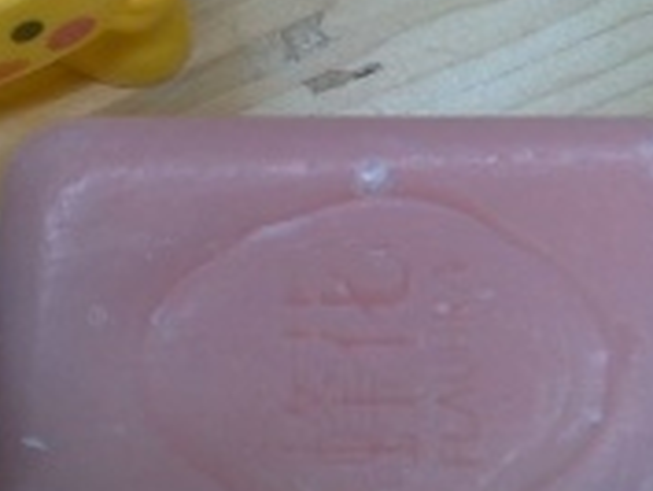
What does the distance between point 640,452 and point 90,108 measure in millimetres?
145

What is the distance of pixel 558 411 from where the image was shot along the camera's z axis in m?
0.073

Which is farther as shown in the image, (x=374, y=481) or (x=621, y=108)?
(x=621, y=108)

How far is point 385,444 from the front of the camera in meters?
0.071

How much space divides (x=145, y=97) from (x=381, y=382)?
13.0 cm

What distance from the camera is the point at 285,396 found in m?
0.071

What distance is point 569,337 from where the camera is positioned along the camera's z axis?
0.074 metres

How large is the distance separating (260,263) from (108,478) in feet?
0.075

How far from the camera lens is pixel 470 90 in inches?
7.45

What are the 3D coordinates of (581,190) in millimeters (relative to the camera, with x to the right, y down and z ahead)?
(24, -5, 77)

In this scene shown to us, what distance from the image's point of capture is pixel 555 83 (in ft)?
0.628

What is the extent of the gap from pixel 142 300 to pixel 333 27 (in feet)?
0.442

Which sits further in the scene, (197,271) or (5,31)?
(5,31)

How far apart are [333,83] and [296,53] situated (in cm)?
1.2

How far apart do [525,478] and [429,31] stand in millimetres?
142

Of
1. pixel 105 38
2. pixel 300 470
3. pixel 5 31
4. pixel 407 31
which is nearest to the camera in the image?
pixel 300 470

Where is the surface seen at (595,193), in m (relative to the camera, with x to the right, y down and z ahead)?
(0.025, -0.005, 0.077)

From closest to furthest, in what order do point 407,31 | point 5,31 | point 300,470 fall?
point 300,470, point 5,31, point 407,31

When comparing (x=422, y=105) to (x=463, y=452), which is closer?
(x=463, y=452)

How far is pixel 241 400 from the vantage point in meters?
0.071

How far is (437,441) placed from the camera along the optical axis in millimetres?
71

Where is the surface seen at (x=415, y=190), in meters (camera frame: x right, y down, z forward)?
(0.008, -0.005, 0.075)

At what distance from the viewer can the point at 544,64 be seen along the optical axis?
193 millimetres
